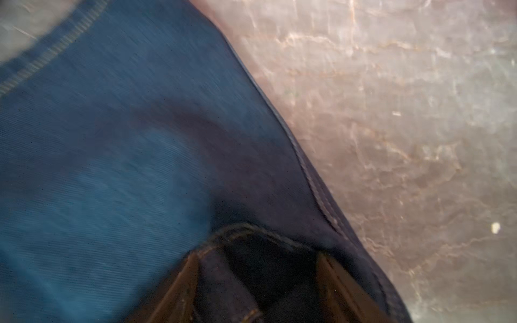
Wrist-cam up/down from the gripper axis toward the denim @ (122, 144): up
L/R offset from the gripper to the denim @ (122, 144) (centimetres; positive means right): -7.6
